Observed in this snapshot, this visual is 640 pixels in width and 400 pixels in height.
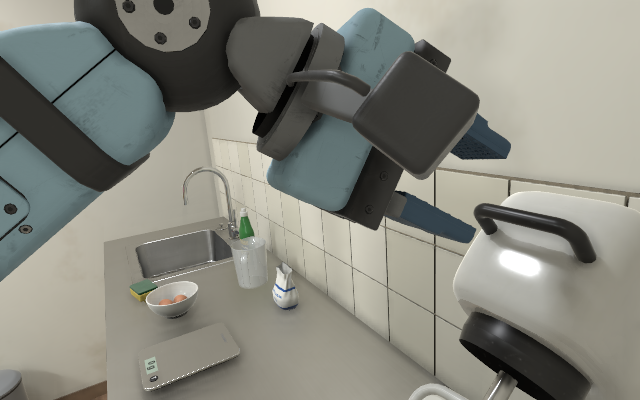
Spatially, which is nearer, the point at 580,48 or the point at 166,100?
the point at 166,100

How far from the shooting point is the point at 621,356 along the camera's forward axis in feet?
0.761

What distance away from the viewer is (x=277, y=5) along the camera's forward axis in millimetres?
1098

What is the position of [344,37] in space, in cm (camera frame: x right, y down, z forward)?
(1.2, -7.6, 17.3)

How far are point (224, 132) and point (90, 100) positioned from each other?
176.1 cm

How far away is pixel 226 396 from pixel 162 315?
0.397 meters

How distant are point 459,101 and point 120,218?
2.201m

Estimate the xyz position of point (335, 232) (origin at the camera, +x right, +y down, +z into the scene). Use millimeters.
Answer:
(44, 92, 1042)

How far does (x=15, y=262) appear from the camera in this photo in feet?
0.497

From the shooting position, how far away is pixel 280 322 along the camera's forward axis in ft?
3.414

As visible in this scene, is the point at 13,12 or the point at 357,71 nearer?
the point at 357,71

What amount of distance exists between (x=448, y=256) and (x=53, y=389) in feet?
7.499

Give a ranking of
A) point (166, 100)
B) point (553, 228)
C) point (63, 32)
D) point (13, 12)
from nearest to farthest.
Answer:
point (63, 32)
point (166, 100)
point (553, 228)
point (13, 12)

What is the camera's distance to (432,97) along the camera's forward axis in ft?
0.290

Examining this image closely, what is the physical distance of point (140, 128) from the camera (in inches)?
5.70

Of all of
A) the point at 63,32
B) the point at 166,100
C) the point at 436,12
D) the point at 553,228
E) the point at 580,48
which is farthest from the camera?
the point at 436,12

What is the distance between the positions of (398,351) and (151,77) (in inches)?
34.77

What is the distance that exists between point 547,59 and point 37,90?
55.1 cm

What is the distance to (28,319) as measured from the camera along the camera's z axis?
1855mm

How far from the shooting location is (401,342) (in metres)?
0.869

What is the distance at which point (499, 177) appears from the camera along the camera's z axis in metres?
0.572

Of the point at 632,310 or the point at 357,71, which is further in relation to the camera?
the point at 632,310

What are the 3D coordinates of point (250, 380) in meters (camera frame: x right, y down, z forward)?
(-0.156, 0.405, 0.826)
